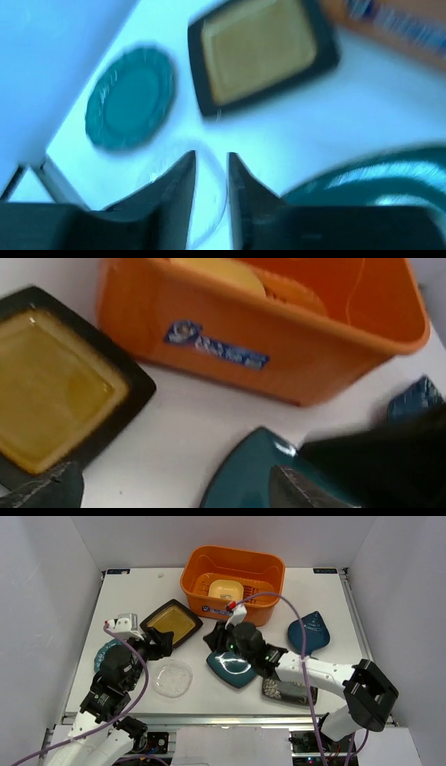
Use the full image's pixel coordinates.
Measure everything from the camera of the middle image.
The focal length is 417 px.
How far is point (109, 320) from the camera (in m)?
0.46
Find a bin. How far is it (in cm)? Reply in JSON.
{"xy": [281, 349], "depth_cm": 44.6}
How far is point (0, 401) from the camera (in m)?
0.41
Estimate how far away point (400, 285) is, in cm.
52.4
